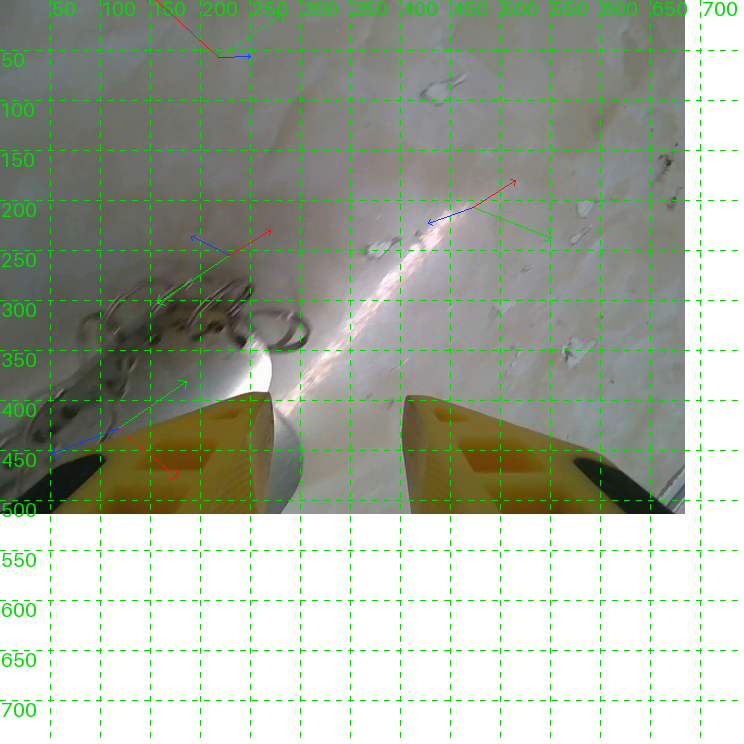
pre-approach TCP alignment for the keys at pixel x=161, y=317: left: 0.051 meters, up: 0.005 meters
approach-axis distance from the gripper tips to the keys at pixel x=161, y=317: 0.031 meters
